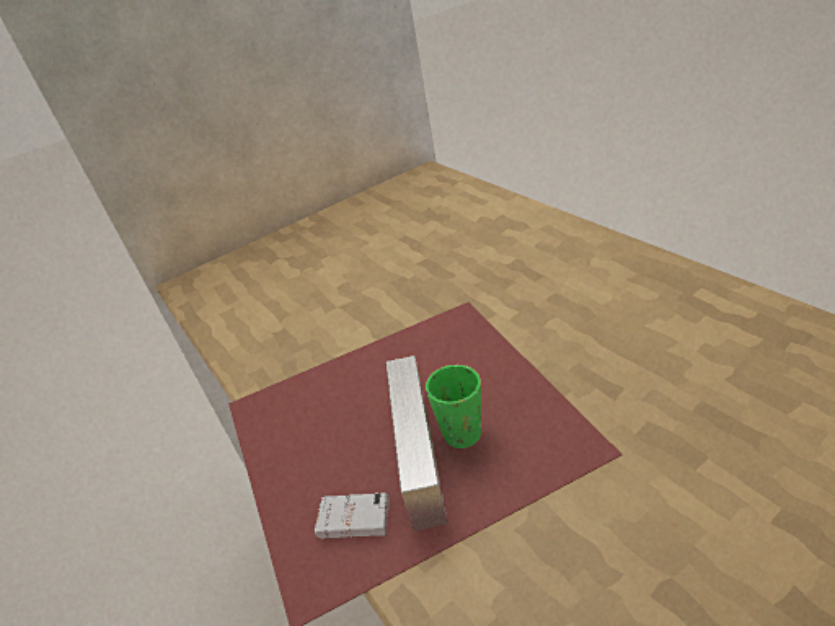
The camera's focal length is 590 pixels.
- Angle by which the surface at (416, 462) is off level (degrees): 0
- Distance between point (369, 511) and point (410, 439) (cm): 7.0
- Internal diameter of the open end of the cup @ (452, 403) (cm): 4.4
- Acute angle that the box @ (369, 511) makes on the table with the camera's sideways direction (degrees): 3
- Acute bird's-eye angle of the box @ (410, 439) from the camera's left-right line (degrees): 83
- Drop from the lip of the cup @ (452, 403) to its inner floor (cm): 5.9
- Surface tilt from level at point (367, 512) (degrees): 0
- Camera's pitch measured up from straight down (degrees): 54
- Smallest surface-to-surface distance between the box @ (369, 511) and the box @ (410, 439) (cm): 1.7
